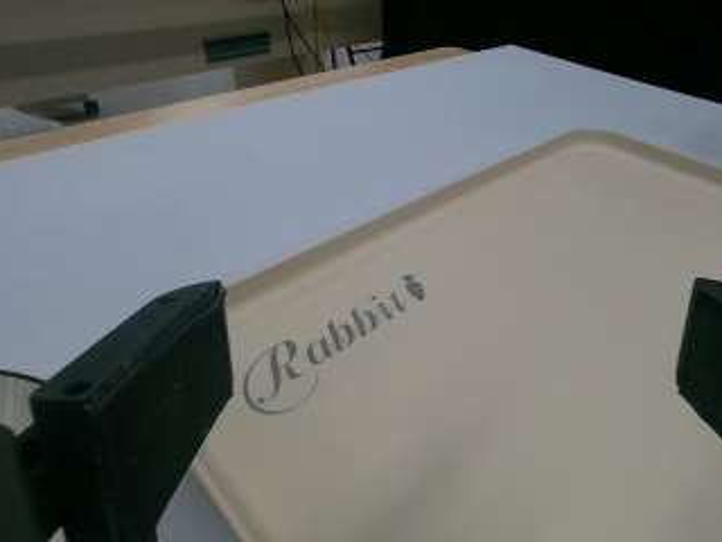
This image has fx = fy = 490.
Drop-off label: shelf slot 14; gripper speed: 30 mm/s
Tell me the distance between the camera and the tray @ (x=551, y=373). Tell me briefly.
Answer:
Close to 20.0 centimetres.
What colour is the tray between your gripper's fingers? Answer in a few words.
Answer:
Cream or beige
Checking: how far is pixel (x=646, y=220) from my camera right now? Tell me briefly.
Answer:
Depth: 29.5 centimetres.
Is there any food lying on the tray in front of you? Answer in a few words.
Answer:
No, there isn't.
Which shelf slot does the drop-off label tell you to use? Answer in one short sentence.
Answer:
The label says to use shelf slot 14.
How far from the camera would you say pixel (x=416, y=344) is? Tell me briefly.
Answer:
About 21.4 centimetres from the camera.
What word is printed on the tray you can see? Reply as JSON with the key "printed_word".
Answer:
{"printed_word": "Rabbit"}
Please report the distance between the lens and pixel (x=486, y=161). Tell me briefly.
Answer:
About 36.3 centimetres.
